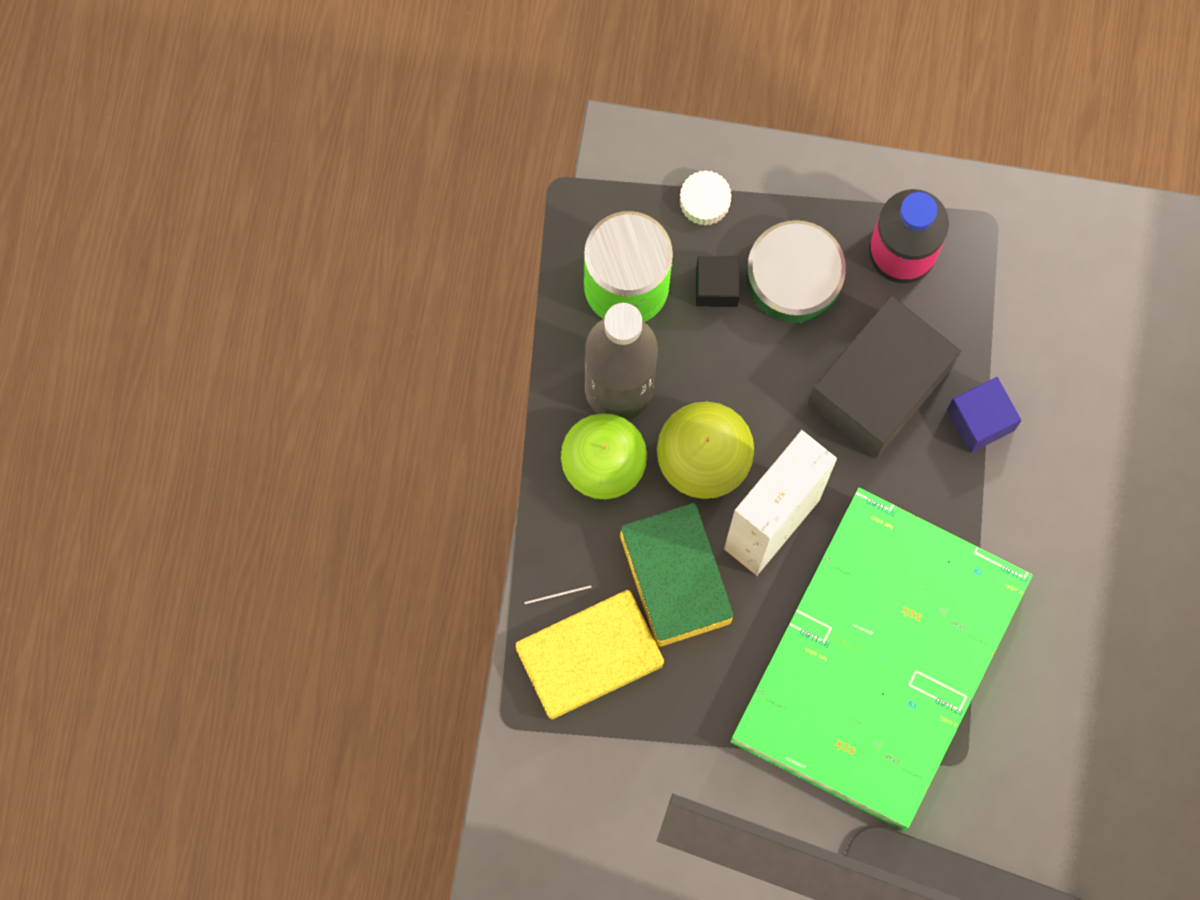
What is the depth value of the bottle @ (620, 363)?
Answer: 2.46 metres.
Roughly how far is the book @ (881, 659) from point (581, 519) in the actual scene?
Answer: 0.28 metres.
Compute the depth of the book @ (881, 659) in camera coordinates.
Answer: 2.55 metres.
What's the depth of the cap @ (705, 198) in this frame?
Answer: 2.65 metres.
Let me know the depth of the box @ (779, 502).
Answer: 2.43 metres.
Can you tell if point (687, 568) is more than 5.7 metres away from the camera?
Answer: No.
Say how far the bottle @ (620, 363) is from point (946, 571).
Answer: 0.34 metres.
